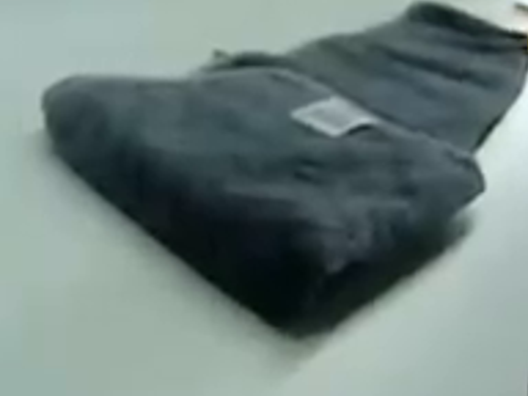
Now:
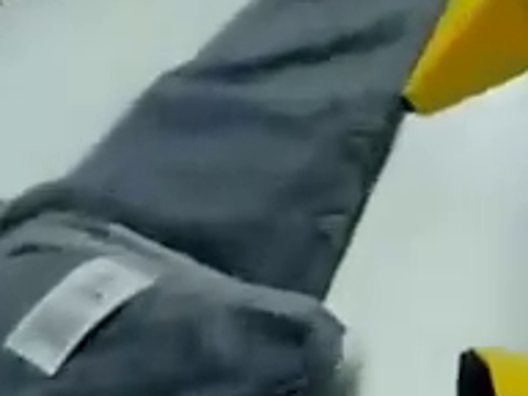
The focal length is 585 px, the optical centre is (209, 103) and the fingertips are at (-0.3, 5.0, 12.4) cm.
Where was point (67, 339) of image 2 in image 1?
[340, 126]
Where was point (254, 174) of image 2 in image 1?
[415, 108]
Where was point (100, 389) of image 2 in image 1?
[369, 154]
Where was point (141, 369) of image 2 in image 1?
[393, 153]
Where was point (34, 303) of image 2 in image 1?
[305, 104]
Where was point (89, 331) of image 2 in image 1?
[353, 127]
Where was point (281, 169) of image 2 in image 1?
[433, 113]
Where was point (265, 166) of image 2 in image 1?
[421, 108]
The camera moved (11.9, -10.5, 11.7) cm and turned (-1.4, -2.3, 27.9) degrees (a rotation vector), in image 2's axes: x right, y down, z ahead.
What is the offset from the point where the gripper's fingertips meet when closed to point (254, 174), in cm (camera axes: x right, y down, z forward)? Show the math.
Match in image 1: (415, 108)
Lens distortion: small
With the camera's turn undone = (415, 108) rotated by (1.4, 2.3, -27.9) degrees = (416, -10)
Disparity in y = -10 - 174 = -184 px
Pixels from centre = -10 - 103 = -113 px
Depth = (focal length * move down - pixels from centre * move ahead) / disparity = (585 * (-10.5) - (-113) * 11.7) / (-184) = (-6142.5 - (-1322.1)) / (-184) = -4820.4 / (-184) = 26.2 cm
Right of the camera = (x - centre x) * depth / focal length = (254 - 209) * 26.2 / 585 = 2.0 cm
Down from the camera = (y - centre y) * depth / focal length = (174 - 103) * 26.2 / 585 = 3.2 cm
From the fingertips = (right, down, depth) - fingertips = (2.0, 3.2, 26.2) - (-0.3, 5.0, 12.4) = (2.3, -1.8, 13.8) cm
Between the fingers? no
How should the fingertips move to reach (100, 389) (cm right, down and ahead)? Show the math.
Match in image 1: (369, 154)
Lens distortion: too large to triangulate
Estimated depth: about 15.0 cm
Right of the camera: about -3.1 cm
Down from the camera: about 8.1 cm
From the fingertips = (right, down, depth) - fingertips = (-3.1, 8.1, 15.0) - (-0.3, 5.0, 12.4) = (-2.8, 3.1, 2.6) cm
Between the fingers? no
